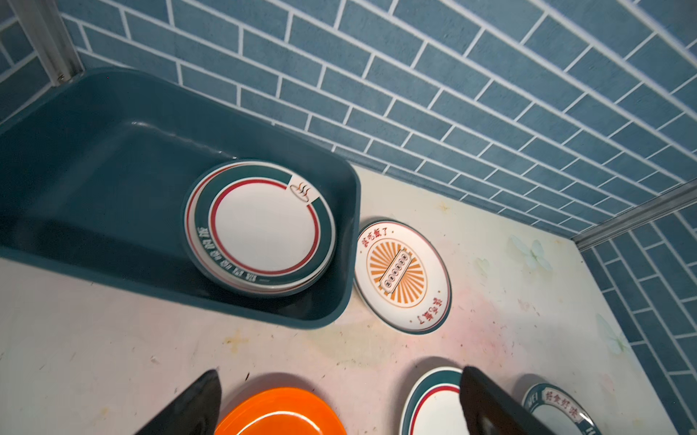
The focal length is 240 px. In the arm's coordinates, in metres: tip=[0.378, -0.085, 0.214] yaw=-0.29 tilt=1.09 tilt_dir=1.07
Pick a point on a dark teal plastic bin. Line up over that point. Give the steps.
Dark teal plastic bin: at (107, 150)
Spot straight below the gripper: (265, 399)
Gap right in the picture ≈ -0.237 m
Gap up in the picture ≈ 0.259 m
Picture right, in the arm's axes = (cos(yaw), sin(yaw)) = (cos(-0.29), sin(-0.29)) = (0.958, -0.286)
Picture up, in the arm's axes = (-sin(yaw), cos(yaw)) = (0.286, 0.958)
Move = gap right × picture right + gap up × picture up = -0.237 × (0.958, -0.286) + 0.259 × (0.286, 0.958) = (-0.153, 0.316) m
New position = tip + move = (0.378, -0.085) + (-0.153, 0.316) = (0.225, 0.231) m
Length of the move = √((-0.153)² + 0.316²) = 0.351 m
Already lined up (within 0.02 m)? 0.351 ≥ 0.02, so no
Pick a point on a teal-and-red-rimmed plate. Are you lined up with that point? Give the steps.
Teal-and-red-rimmed plate: at (260, 230)
Spot straight below the gripper: (265, 399)
Gap right in the picture ≈ -0.035 m
Gap up in the picture ≈ 0.175 m
Picture right, in the arm's axes = (cos(yaw), sin(yaw)) = (cos(-0.29), sin(-0.29)) = (0.958, -0.286)
Picture up, in the arm's axes = (-sin(yaw), cos(yaw)) = (0.286, 0.958)
Move = gap right × picture right + gap up × picture up = -0.035 × (0.958, -0.286) + 0.175 × (0.286, 0.958) = (0.017, 0.178) m
New position = tip + move = (0.378, -0.085) + (0.017, 0.178) = (0.395, 0.093) m
Length of the move = √(0.017² + 0.178²) = 0.179 m
Lined up (within 0.02 m)? 0.179 ≥ 0.02, so no
